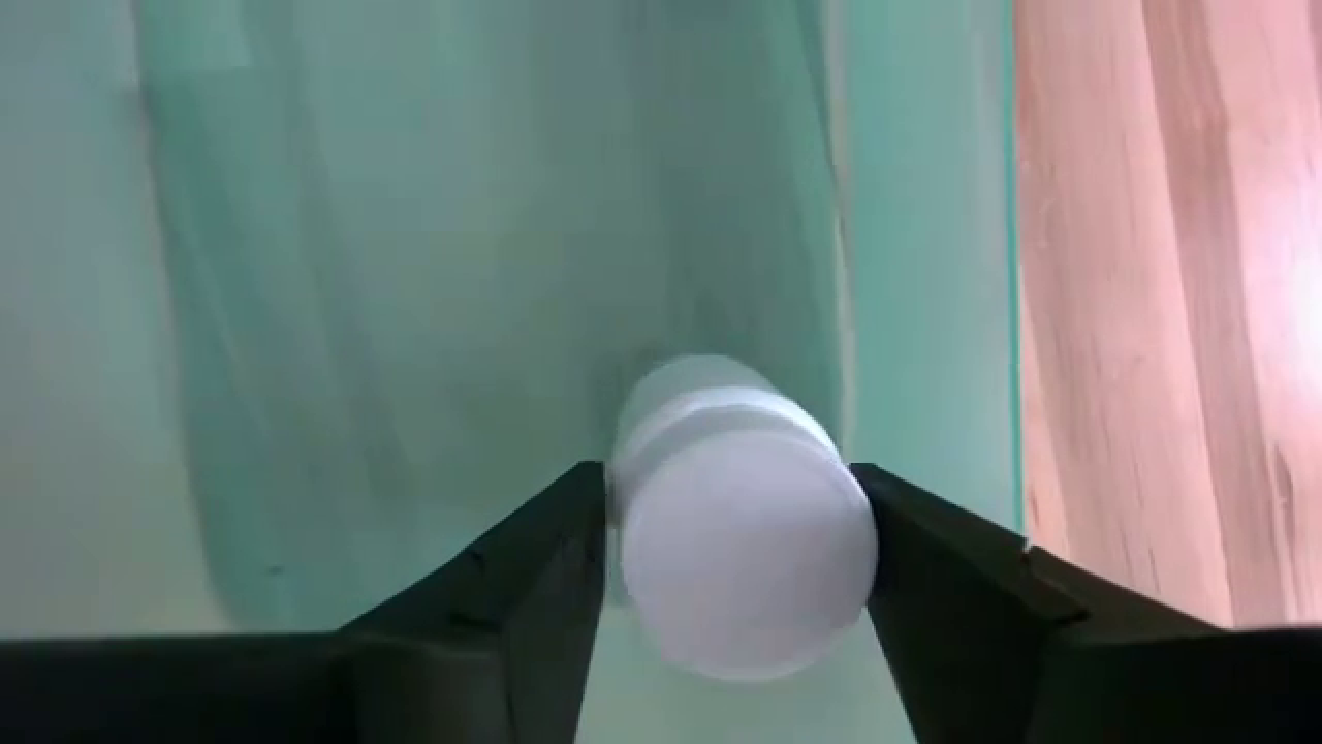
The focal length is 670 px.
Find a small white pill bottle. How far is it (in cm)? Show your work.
Pixel: (738, 548)
Edge pixels: (622, 571), (844, 461)
Span in pixels = √((844 − 622)² + (571 − 461)²) = 248 px
True span ≈ 3.3 cm
Depth = focal length × true span / span in pixels = 670 × 3.3 / 248 = 8.9 cm
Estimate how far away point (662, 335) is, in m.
0.17
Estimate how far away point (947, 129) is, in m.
0.17
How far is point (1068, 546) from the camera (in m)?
0.18
